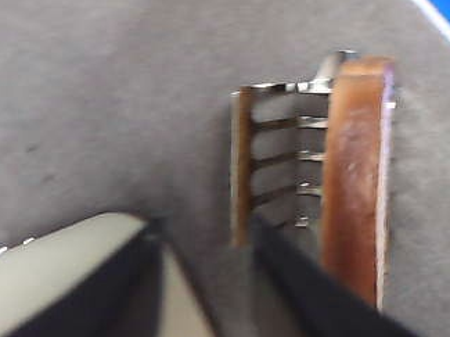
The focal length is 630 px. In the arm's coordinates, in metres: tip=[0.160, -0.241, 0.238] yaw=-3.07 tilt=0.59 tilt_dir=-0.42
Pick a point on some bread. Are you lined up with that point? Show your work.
Bread: at (359, 178)
Going straight down, the gripper lands at: (348, 181)
Error right in the image ~ 0.003 m
Error up in the image ~ 0.002 m
Image right, in the arm's axes = (cos(yaw), sin(yaw)) = (cos(-3.07), sin(-3.07)) = (-0.997, -0.072)
Image up, in the arm's axes = (-sin(yaw), cos(yaw)) = (0.072, -0.997)
Move = error right * image right + error up * image up = 0.003 * (-0.997, -0.072) + 0.002 * (0.072, -0.997) = (-0.003, -0.002) m
Goal = tip + move = (0.160, -0.241) + (-0.003, -0.002) = (0.157, -0.243) m
Distance to move = sqrt((-0.003)**2 + (-0.002)**2) = 0.004 m
Lined up (within 0.02 m)? 0.004 < 0.02, so yes
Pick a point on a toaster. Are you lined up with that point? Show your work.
Toaster: at (15, 287)
Going straight down, the gripper lands at: (348, 181)
Error right in the image ~ -0.149 m
Error up in the image ~ -0.061 m
Image right, in the arm's axes = (cos(yaw), sin(yaw)) = (cos(-3.07), sin(-3.07)) = (-0.997, -0.072)
Image up, in the arm's axes = (-sin(yaw), cos(yaw)) = (0.072, -0.997)
Move = error right * image right + error up * image up = -0.149 * (-0.997, -0.072) + (-0.061) * (0.072, -0.997) = (0.144, 0.072) m
Goal = tip + move = (0.160, -0.241) + (0.144, 0.072) = (0.304, -0.169) m
Distance to move = sqrt(0.144**2 + 0.072**2) = 0.161 m
Lined up (within 0.02 m)? 0.161 >= 0.02, so no
